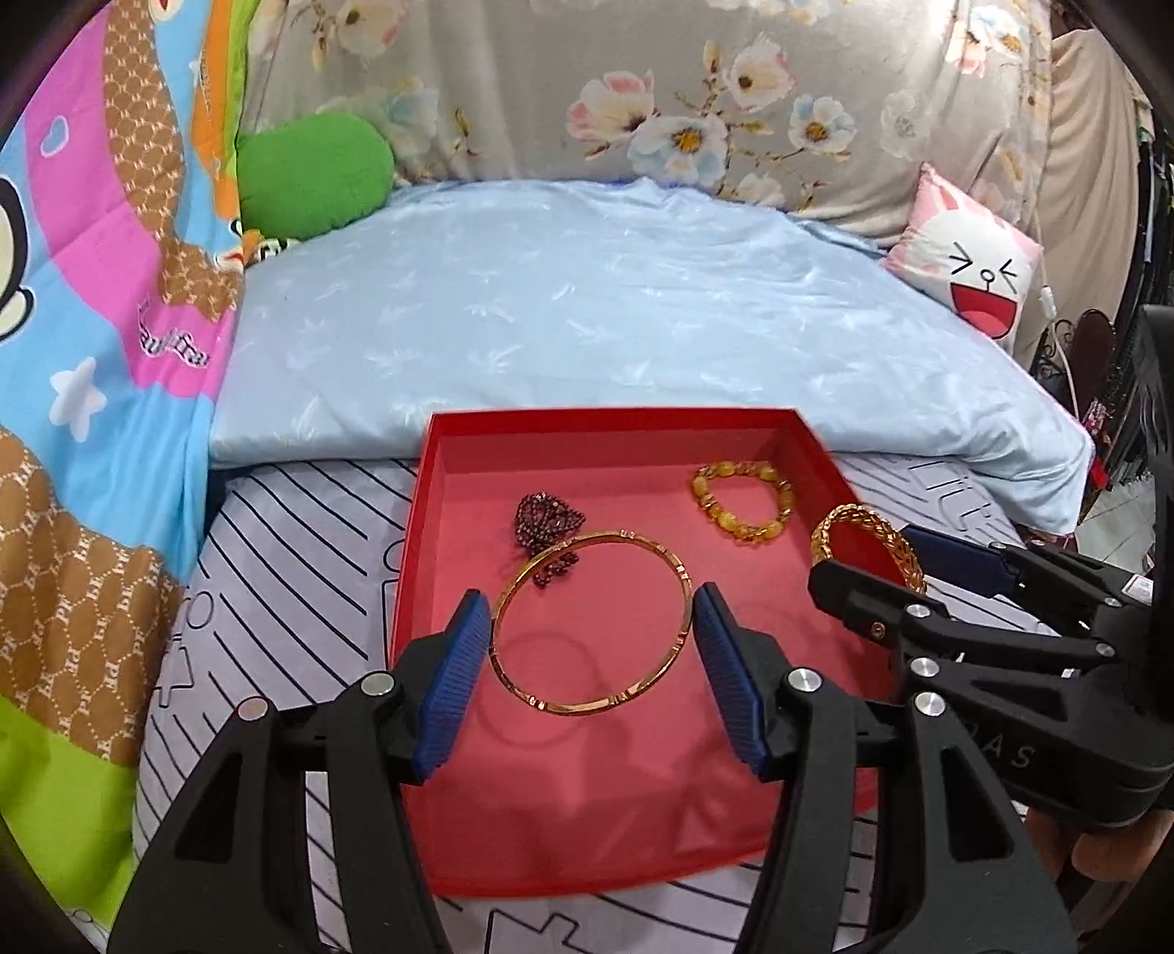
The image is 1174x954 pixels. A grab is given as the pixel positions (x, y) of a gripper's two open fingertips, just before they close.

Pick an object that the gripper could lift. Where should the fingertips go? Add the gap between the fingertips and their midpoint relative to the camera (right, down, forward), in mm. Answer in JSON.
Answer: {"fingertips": [[666, 402], [686, 440]], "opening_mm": 38, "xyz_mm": [56, -36, 280]}

